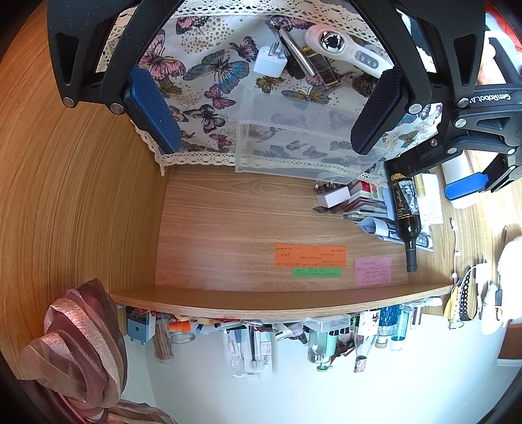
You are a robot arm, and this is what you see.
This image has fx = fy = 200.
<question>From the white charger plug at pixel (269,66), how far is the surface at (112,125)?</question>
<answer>25.7cm</answer>
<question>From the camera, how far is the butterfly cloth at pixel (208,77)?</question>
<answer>25.3cm</answer>
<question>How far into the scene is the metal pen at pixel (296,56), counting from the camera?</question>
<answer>20.6cm</answer>
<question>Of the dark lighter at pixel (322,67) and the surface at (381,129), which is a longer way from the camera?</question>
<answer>the dark lighter at pixel (322,67)</answer>
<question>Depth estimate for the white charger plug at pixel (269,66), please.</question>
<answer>20.3cm</answer>
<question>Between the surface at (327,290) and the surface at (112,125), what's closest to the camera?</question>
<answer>the surface at (112,125)</answer>
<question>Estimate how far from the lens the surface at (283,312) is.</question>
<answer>27.8cm</answer>
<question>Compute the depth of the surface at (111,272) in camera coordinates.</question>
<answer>25.7cm</answer>
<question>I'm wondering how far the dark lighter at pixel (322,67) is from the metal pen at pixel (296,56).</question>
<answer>4.1cm</answer>
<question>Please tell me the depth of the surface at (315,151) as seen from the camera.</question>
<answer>45.1cm</answer>
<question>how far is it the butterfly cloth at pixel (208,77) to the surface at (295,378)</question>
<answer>75.0cm</answer>
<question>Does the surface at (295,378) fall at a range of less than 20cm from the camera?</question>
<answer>no</answer>
